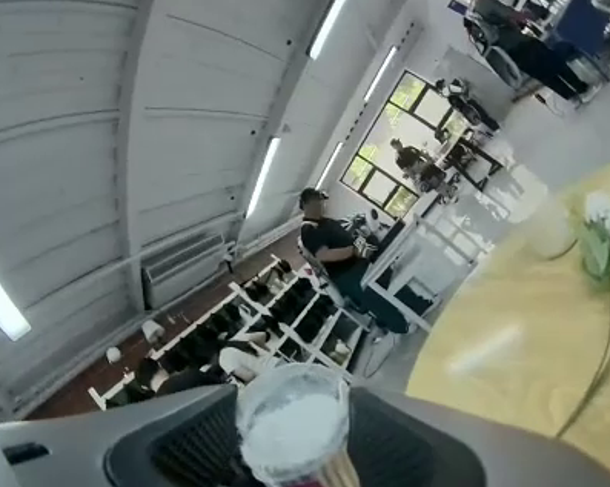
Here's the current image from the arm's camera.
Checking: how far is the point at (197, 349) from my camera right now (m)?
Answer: 2.12 m.
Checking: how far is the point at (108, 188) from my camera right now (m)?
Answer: 1.64 m.
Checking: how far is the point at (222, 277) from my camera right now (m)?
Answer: 3.63 m.
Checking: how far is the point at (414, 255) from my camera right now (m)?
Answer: 1.73 m.
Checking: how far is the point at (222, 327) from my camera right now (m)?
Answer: 2.41 m.
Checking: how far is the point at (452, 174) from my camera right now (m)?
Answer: 4.60 m.
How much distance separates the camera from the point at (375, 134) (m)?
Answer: 5.06 m.
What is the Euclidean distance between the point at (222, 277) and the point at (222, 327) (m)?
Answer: 1.36 m.
